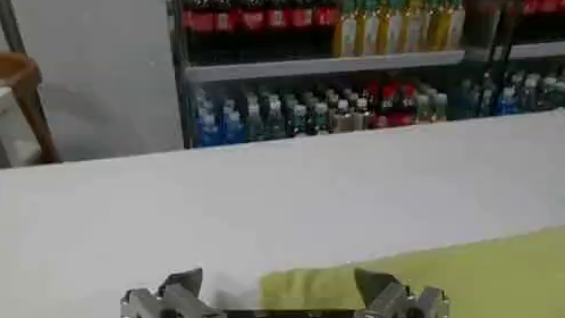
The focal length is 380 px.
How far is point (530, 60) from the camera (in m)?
1.48
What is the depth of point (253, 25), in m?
1.06
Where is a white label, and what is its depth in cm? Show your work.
Pixel: (348, 24)
Edges: (347, 56), (349, 19)
Span in the image = sqrt((349 - 347)**2 + (56 - 19)**2) = 37 px
True span ~ 10.7 cm
Depth = focal length * true span / span in the image = 380 * 10.7 / 37 = 109.9 cm
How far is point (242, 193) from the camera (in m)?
0.34
